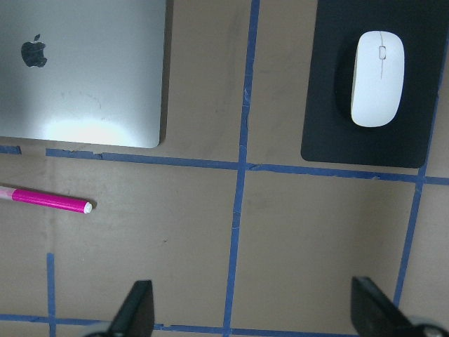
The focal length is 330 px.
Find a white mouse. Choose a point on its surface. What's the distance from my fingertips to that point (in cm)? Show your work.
Where the fingertips would meet: at (249, 286), depth ≈ 16.0 cm
White mouse: at (377, 78), depth ≈ 38.1 cm
Ahead = object depth - fingertip depth = 38.1 - 16.0 = 22.1 cm
Right of the fingertips ≈ 16.6 cm
Down from the fingertips ≈ -16.3 cm
Distance = √(ahead² + right² + down²) = √(22.1² + 16.6² + (-16.3)²) = 32.1 cm
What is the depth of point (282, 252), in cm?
44.6
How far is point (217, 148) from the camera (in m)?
0.418
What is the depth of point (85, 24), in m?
0.379
